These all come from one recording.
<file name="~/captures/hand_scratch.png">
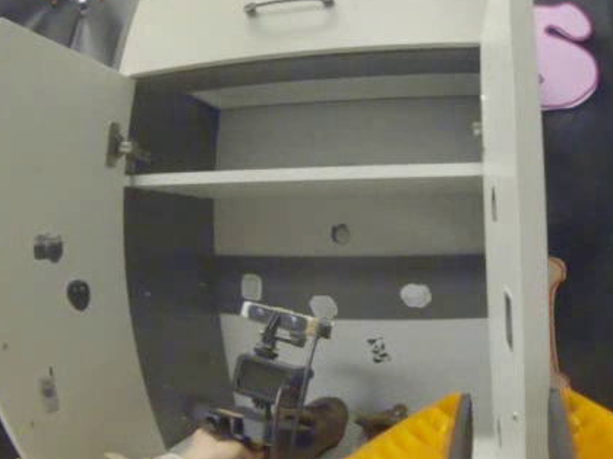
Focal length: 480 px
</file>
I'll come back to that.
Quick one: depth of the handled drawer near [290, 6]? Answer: about 53.0 centimetres
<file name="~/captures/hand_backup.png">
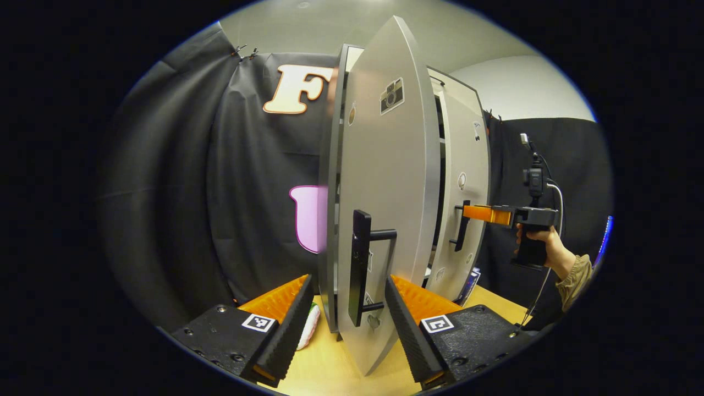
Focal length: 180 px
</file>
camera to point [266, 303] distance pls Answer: about 8.4 centimetres
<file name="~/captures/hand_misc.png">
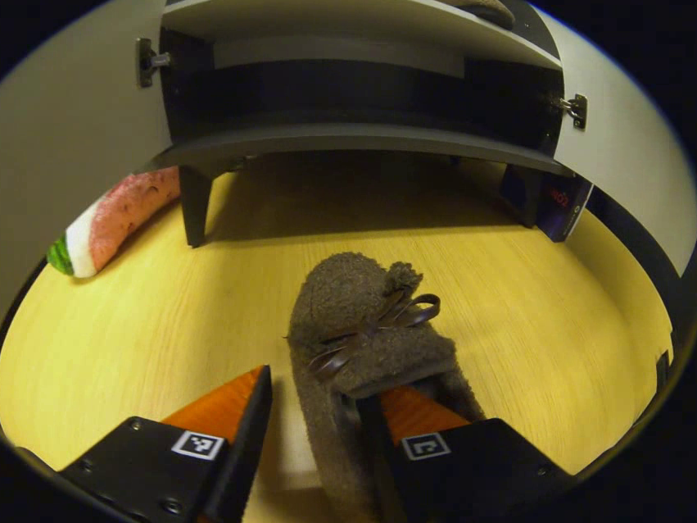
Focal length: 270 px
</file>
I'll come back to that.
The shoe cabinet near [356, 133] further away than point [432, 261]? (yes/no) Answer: no
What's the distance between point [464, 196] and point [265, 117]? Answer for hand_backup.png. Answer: about 70.7 centimetres
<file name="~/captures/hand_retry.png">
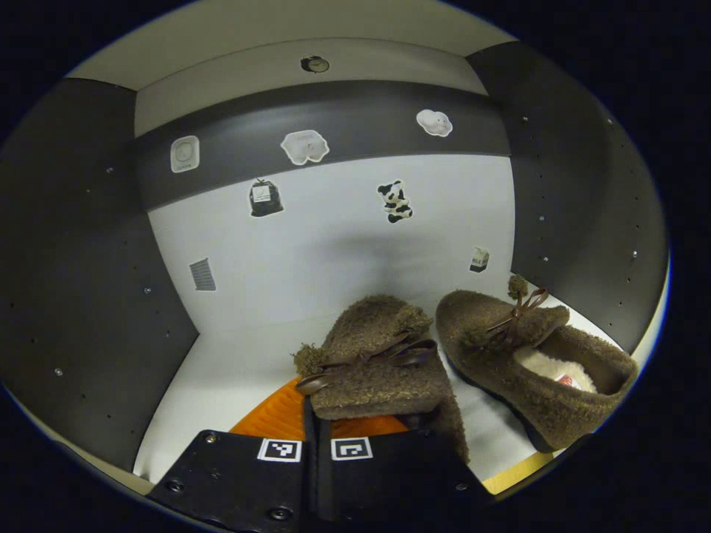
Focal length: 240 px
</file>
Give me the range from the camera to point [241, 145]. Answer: about 19.7 centimetres
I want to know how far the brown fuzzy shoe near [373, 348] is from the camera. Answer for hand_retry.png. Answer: about 12.3 centimetres
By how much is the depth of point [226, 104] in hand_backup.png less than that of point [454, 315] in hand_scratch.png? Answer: 28.9 centimetres
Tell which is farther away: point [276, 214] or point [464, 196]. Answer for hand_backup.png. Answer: point [276, 214]
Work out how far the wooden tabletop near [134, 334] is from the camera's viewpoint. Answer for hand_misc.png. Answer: about 16.6 centimetres
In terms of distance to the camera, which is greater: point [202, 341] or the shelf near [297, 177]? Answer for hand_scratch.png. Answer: point [202, 341]
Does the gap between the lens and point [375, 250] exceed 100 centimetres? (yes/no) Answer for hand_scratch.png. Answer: no
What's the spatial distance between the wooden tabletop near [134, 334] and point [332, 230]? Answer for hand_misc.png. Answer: about 24.0 centimetres
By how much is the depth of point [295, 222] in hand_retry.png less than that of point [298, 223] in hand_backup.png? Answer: 39.0 centimetres
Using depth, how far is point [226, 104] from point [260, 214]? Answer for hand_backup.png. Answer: about 51.9 centimetres
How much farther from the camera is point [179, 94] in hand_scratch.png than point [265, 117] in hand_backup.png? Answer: 20.9 centimetres
